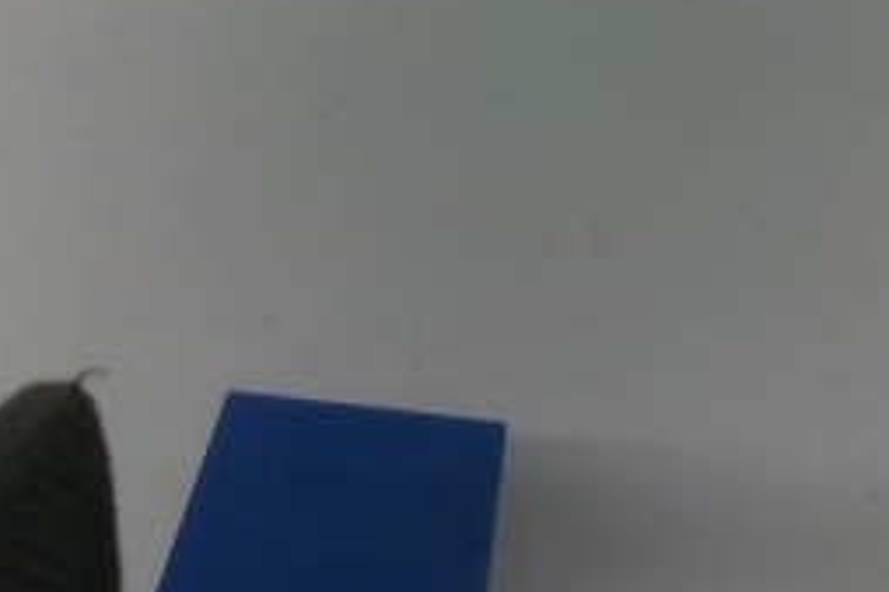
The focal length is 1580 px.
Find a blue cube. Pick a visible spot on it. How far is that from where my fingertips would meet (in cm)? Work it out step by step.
Where the fingertips would meet: pixel (609, 466), depth ≈ 11.9 cm
Blue cube: pixel (327, 551), depth ≈ 25.6 cm
Ahead = object depth − fingertip depth = 25.6 − 11.9 = 13.7 cm
Right of the fingertips ≈ -4.1 cm
Down from the fingertips ≈ 4.7 cm
Total distance = √(ahead² + right² + down²) = √(13.7² + (-4.1)² + 4.7²) = 15.1 cm
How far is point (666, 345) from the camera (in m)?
0.380
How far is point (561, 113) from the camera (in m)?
0.459
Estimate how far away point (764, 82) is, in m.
0.482
